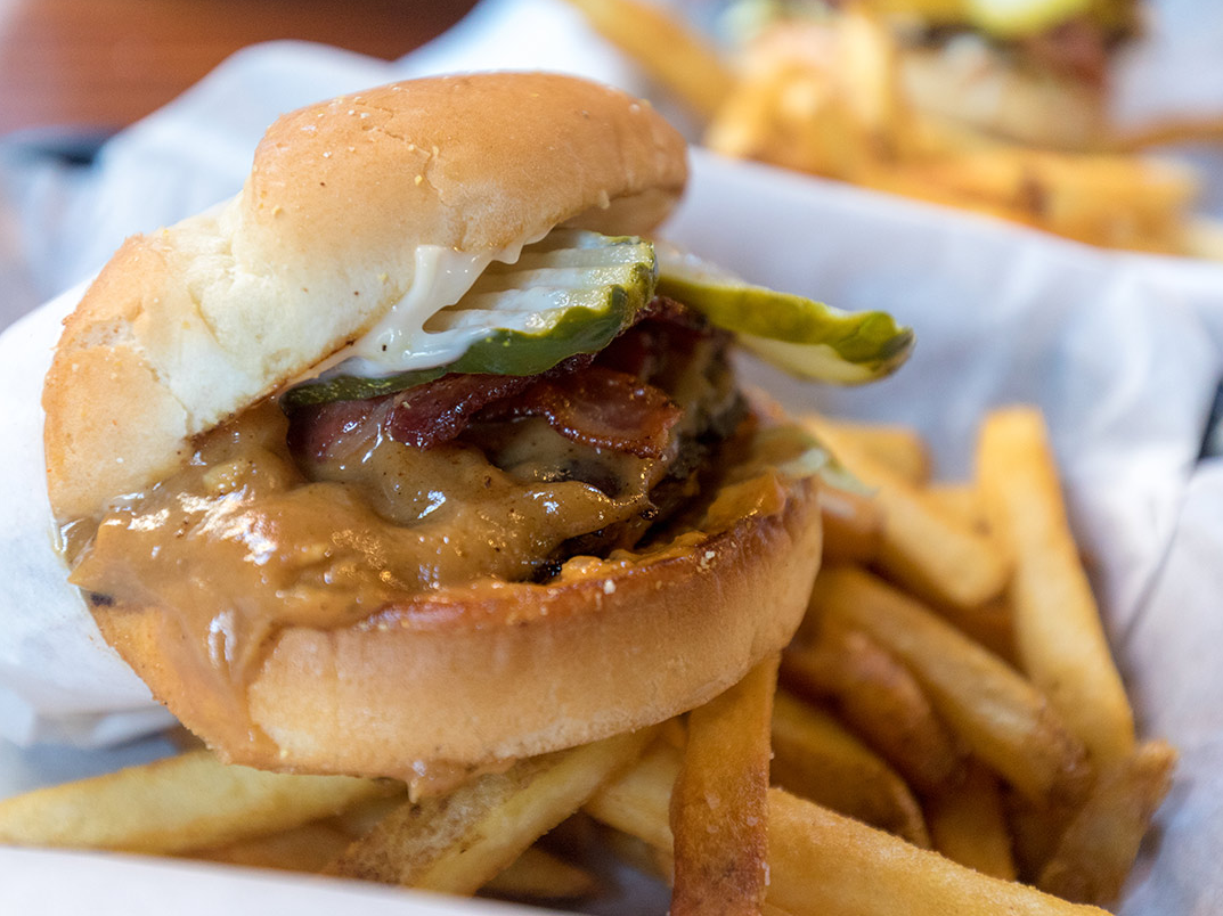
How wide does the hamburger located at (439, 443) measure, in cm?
approx. 12.2 cm
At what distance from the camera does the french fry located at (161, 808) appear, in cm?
approx. 23.3 cm
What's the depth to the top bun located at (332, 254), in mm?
approx. 213 mm
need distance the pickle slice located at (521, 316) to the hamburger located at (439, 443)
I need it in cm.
approx. 2.3 cm
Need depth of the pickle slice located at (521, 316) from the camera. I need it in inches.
approx. 8.5 in
